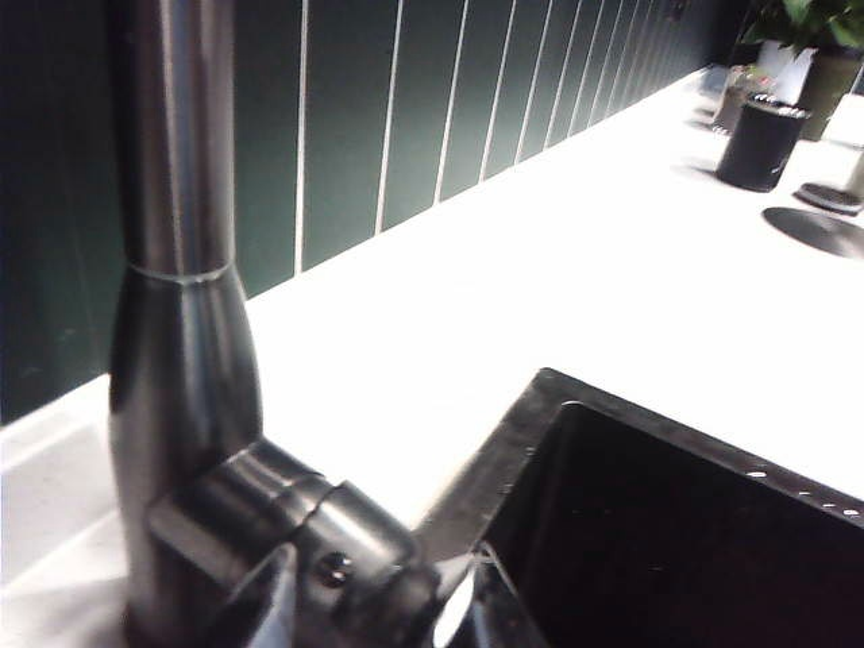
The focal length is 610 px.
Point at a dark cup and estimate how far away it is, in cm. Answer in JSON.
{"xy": [770, 127], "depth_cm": 75.8}
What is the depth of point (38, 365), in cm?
21.1
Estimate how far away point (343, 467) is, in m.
0.29
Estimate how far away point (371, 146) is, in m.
0.34
